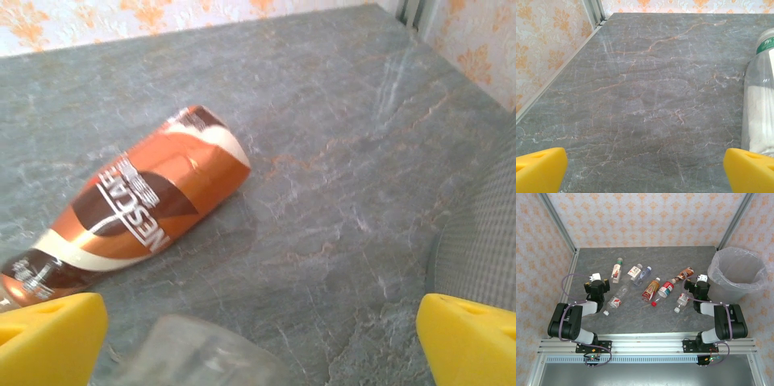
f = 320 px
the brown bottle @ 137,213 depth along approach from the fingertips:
3 inches
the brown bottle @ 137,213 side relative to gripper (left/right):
left
